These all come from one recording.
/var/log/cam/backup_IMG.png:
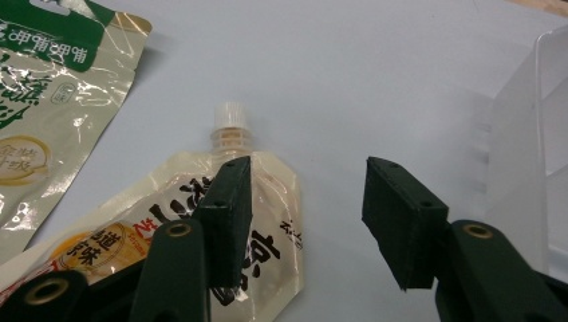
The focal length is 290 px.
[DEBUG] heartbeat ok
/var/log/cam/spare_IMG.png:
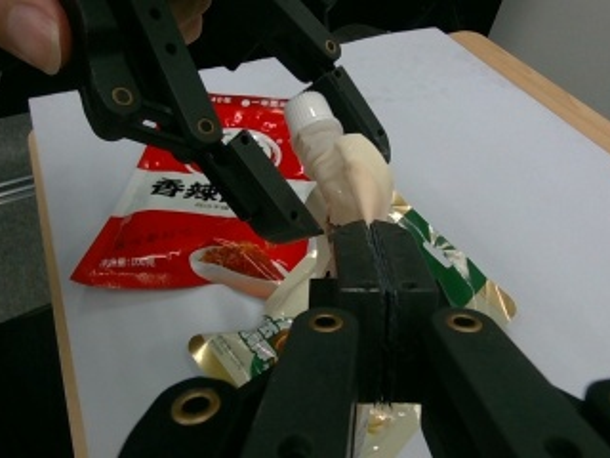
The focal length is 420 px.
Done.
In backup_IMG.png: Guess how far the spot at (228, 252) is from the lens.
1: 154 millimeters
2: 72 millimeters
2

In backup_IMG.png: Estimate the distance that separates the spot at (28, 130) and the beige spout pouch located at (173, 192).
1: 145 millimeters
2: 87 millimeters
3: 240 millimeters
2

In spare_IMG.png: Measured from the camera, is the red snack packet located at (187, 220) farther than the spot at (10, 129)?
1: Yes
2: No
2

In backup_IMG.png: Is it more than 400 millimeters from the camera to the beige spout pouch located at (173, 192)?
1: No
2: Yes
1

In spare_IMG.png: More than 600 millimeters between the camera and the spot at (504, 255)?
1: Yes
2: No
2

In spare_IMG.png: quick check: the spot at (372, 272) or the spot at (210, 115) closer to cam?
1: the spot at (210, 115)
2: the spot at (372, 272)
2

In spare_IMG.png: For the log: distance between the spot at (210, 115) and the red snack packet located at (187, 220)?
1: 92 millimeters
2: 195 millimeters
2

